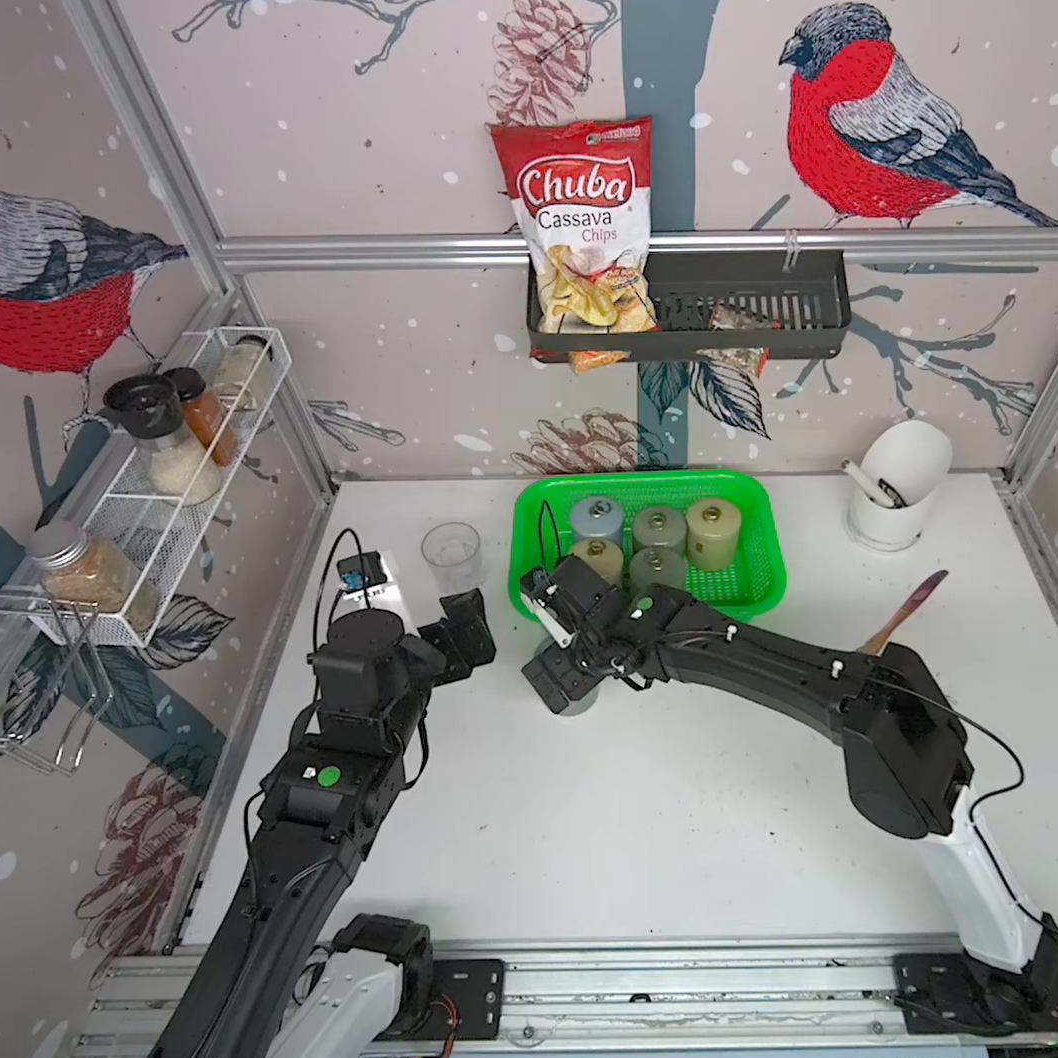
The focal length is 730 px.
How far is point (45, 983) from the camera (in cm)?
74.8
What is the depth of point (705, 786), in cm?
89.0
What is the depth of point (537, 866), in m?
0.845
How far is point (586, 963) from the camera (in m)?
0.778
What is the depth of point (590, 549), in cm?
100.5
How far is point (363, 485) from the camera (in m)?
1.242
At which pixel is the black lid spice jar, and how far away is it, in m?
(149, 408), 0.687 m
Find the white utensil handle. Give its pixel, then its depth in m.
(874, 491), 1.061 m
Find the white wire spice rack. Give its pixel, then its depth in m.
(109, 575), 0.623 m
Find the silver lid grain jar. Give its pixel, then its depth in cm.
(94, 575), 61.1 cm
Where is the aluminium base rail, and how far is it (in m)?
(696, 996), 0.757 m
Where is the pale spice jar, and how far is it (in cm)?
(238, 364), 87.5 cm
